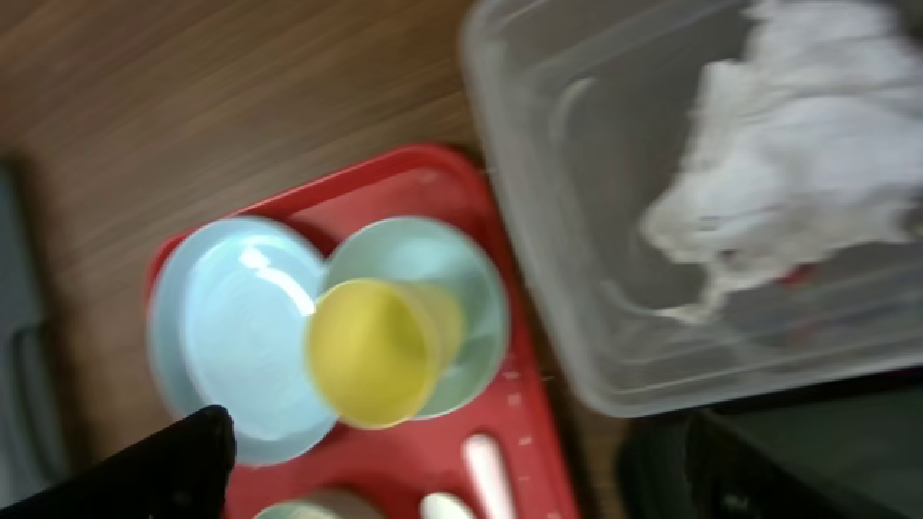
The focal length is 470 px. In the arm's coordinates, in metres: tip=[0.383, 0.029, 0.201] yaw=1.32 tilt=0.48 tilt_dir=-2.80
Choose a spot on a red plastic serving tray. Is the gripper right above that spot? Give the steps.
Red plastic serving tray: pixel (395, 463)
Going straight down, the gripper lands at: (552, 302)
Offset right in the image ≈ -0.110 m
Offset up in the image ≈ -0.122 m
Image right, in the arm's axes = (cos(yaw), sin(yaw)) = (cos(1.32), sin(1.32)) = (0.248, 0.969)
Image up, in the arm's axes = (-sin(yaw), cos(yaw)) = (-0.969, 0.248)
Move = offset right × image right + offset up × image up = -0.110 × (0.248, 0.969) + (-0.122) × (-0.969, 0.248) = (0.091, -0.137) m
New position = tip + move = (0.383, 0.029) + (0.091, -0.137) = (0.474, -0.108) m
Distance to move = √(0.091² + (-0.137)²) = 0.164 m
Lined up (within 0.02 m)? 0.164 ≥ 0.02, so no
